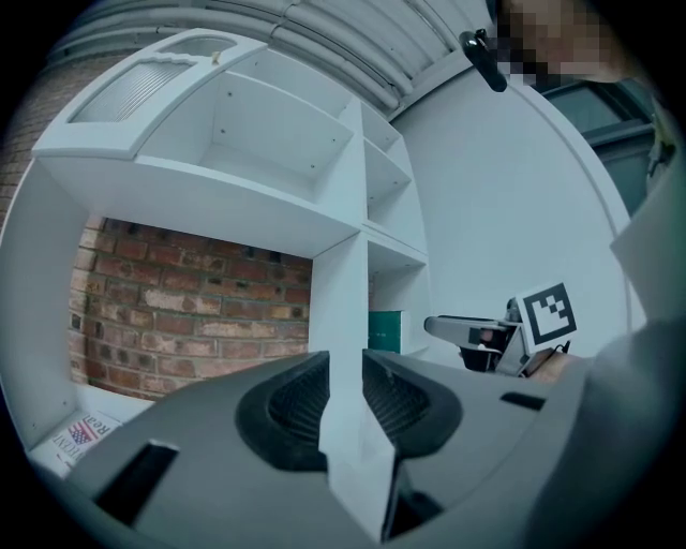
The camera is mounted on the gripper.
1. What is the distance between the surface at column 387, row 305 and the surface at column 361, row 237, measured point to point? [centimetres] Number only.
32.2
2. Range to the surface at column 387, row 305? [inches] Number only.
21.6
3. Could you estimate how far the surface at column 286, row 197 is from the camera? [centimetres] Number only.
22.8
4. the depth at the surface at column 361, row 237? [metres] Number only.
0.311
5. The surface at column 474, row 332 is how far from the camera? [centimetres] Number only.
15.3
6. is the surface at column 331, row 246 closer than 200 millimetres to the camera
no
